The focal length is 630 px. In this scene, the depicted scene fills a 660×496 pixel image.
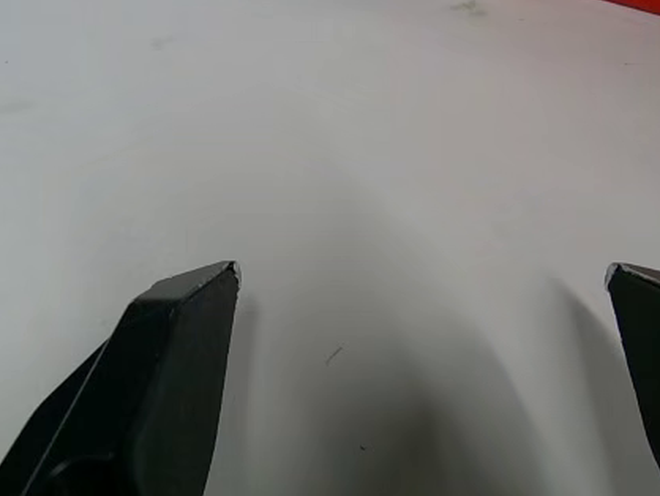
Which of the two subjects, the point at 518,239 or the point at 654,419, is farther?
the point at 518,239

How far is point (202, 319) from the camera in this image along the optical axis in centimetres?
8.7

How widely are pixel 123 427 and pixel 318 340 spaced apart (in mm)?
53

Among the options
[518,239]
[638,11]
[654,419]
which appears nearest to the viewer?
[654,419]

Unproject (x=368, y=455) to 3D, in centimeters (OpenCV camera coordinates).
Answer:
(0.6, 3.4, 9.9)

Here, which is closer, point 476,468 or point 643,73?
point 476,468

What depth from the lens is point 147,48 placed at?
0.172 metres

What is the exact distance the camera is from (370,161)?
13.6cm

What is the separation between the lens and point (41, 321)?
11.7cm

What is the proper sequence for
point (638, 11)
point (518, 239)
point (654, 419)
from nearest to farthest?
point (654, 419) < point (518, 239) < point (638, 11)

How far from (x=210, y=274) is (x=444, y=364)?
0.043 m

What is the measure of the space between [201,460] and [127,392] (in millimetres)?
21

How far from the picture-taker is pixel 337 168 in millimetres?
136

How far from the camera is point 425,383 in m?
0.106

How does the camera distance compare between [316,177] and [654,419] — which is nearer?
[654,419]

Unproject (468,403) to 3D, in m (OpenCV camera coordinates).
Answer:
(0.023, 0.026, 0.103)

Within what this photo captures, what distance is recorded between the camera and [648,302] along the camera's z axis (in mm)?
87

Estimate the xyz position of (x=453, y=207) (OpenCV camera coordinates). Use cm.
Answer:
(2.6, -0.8, 12.7)

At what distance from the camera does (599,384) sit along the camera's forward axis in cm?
10.3

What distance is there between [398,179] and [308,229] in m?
0.023

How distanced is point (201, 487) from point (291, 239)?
55 millimetres

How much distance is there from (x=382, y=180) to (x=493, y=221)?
0.025 metres

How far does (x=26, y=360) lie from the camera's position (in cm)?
11.2
